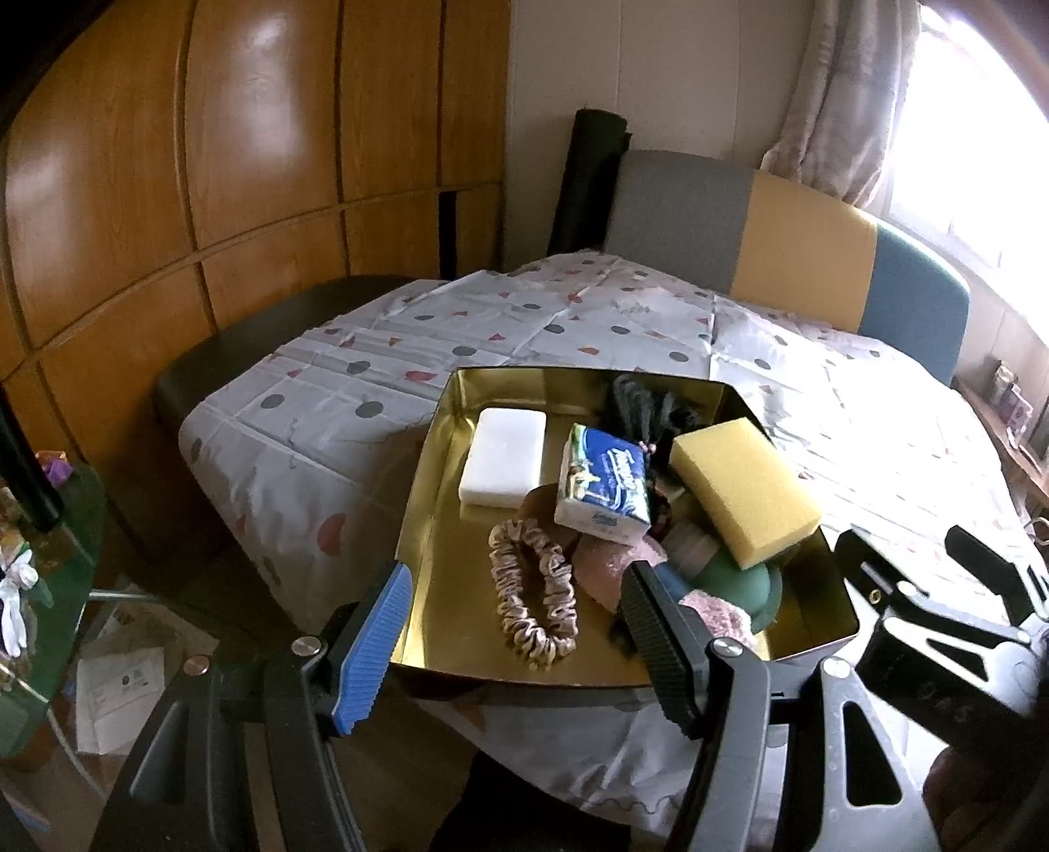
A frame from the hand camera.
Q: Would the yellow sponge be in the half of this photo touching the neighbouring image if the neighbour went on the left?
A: No.
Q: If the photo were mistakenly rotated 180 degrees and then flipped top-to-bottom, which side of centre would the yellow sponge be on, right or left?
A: Left.
